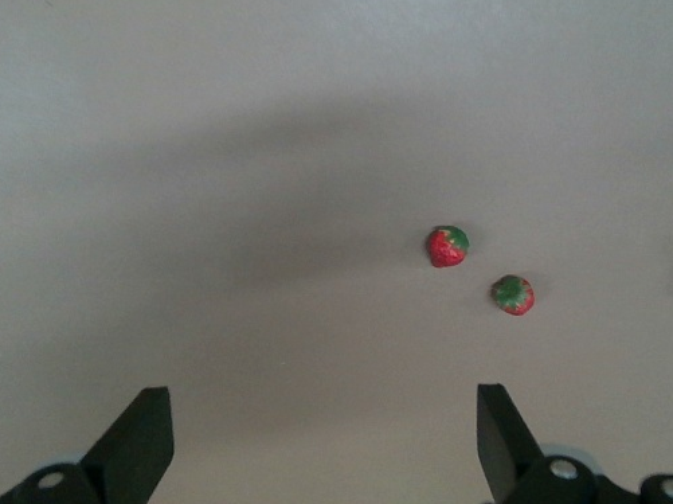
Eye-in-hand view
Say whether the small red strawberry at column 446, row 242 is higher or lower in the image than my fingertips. higher
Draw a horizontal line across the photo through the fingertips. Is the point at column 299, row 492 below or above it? below
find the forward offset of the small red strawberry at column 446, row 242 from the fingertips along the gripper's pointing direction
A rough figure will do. around 264 mm
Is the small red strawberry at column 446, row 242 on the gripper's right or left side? right
